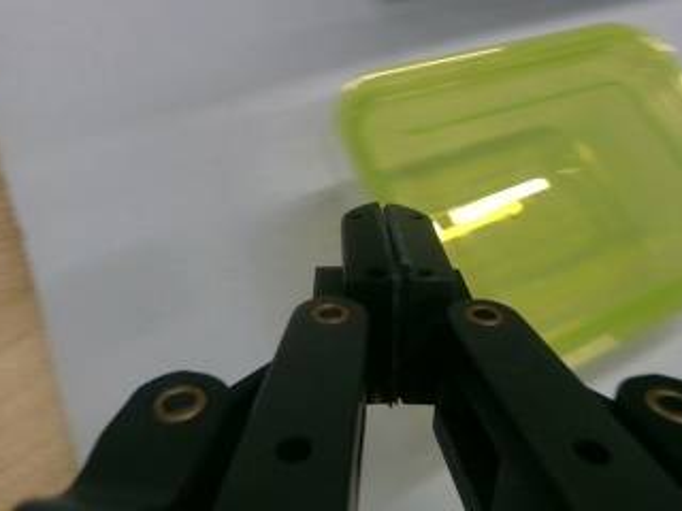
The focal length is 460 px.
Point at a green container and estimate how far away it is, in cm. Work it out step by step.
Position in the image: (550, 139)
Edges: (496, 46), (649, 327)
Apparent size = sqrt((649 - 496)^2 + (327 - 46)^2) = 320 px
Real size ≈ 15.8 cm
Distance from the camera = focal length * real size / apparent size = 460 * 15.8 / 320 = 22.7 cm
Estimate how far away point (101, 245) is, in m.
0.165
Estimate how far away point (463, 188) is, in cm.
20.9
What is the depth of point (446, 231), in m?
0.199
